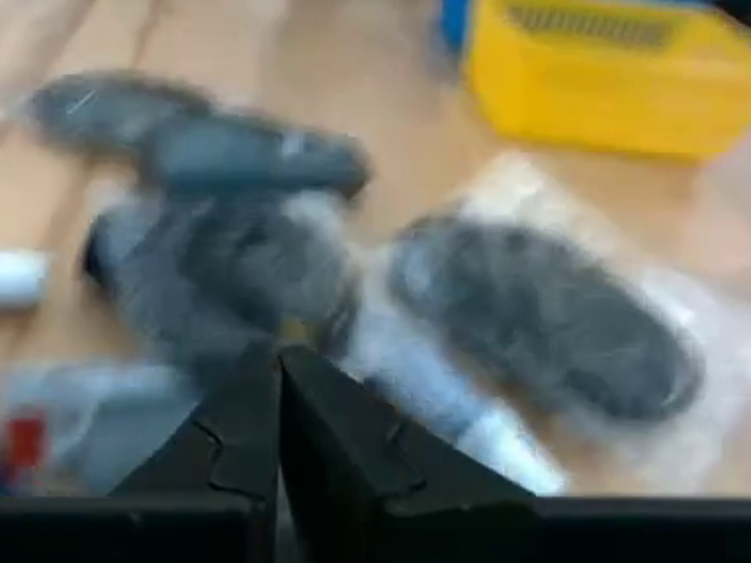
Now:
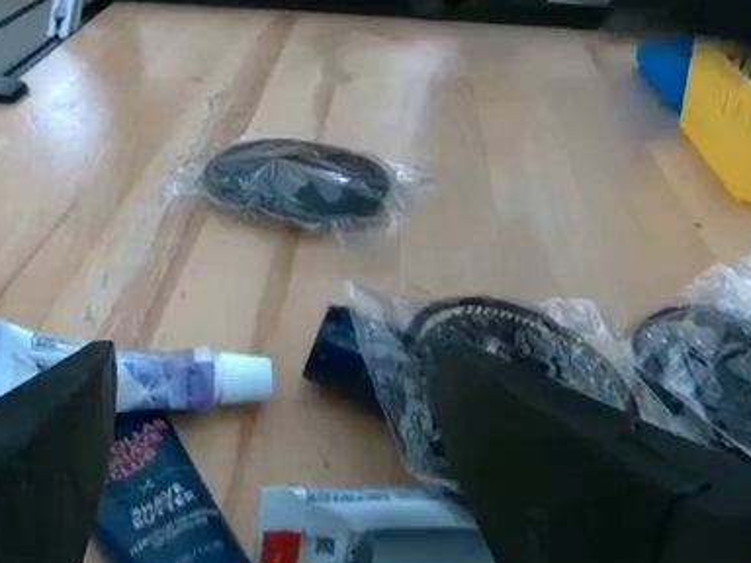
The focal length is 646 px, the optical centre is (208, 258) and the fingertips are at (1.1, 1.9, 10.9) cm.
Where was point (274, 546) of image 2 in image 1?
[22, 432]
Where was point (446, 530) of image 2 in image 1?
[166, 405]
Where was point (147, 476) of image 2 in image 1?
out of view
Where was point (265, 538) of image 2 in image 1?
[12, 426]
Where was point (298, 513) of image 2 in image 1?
[39, 395]
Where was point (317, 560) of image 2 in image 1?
[63, 438]
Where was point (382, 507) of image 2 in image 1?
[119, 390]
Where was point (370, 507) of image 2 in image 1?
[109, 390]
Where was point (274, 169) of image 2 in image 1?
[82, 92]
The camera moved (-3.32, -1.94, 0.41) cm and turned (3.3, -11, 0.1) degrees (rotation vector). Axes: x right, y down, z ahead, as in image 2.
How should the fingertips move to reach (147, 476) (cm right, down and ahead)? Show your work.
Same point in image 1: out of view, so can't triangulate
Estimated depth ≈ 17.6 cm
Right of the camera = (x - centre x) × depth / focal length = (147 - 208) × 17.6 / 646 = -1.7 cm
Down from the camera = (y - centre y) × depth / focal length = (476 - 258) × 17.6 / 646 = 5.9 cm
From the fingertips = (right, down, depth) - fingertips = (-1.7, 5.9, 17.6) - (1.1, 1.9, 10.9) = (-2.8, 4.0, 6.7) cm
Between the fingers? no
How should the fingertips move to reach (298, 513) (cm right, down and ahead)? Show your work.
Same point in image 1: (39, 395)
Lens distortion: small
With the camera's turn undone = (39, 395) rotated by (-3.3, 11, -0.1) degrees = (166, 430)
Disparity in x = 166 - 298 = -132 px
Pixels from centre = 166 - 208 = -42 px
Depth = (focal length × move right - pixels from centre × move ahead) / disparity = (646 × (-3.32) - (-42) × 0.41) / (-132) = (-2144.72 - (-17.22)) / (-132) = -2127.5 / (-132) = 16.1 cm
Right of the camera = (x - centre x) × depth / focal length = (298 - 208) × 16.1 / 646 = 2.2 cm
Down from the camera = (y - centre y) × depth / focal length = (513 - 258) × 16.1 / 646 = 6.4 cm
From the fingertips = (right, down, depth) - fingertips = (2.2, 6.4, 16.1) - (1.1, 1.9, 10.9) = (1.1, 4.5, 5.2) cm
Between the fingers? no
